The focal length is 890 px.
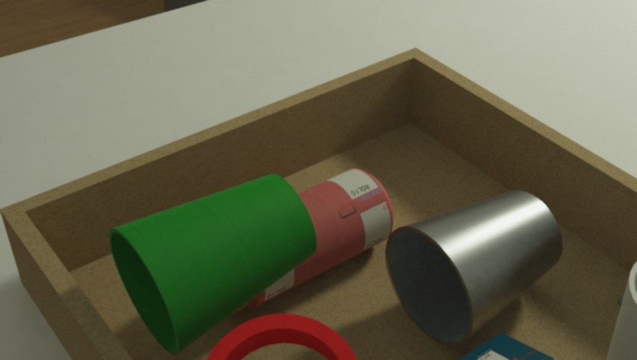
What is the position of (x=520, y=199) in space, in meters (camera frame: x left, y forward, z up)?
(-0.145, 0.638, -0.014)

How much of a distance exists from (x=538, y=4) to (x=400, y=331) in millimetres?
566

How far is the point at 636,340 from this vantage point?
0.514m

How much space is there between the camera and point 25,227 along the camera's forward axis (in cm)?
63.0

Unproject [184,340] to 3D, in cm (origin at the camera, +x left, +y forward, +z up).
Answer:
(8.2, 54.0, -9.8)

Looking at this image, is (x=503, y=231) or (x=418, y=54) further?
(x=418, y=54)

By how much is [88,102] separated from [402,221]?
362 mm

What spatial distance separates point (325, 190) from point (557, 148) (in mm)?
190

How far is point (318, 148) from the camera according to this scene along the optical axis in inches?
31.49

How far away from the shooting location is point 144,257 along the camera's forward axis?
20.62 inches

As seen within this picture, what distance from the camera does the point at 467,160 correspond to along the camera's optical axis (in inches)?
31.75

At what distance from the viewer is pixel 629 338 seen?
1.710ft

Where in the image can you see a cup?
(481,256)

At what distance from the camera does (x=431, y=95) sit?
2.674 ft

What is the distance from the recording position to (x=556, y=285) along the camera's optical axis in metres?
0.679

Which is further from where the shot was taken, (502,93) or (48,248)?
(502,93)

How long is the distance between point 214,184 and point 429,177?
0.192 metres

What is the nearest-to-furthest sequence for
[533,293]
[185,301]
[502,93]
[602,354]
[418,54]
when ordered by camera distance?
1. [185,301]
2. [602,354]
3. [533,293]
4. [418,54]
5. [502,93]
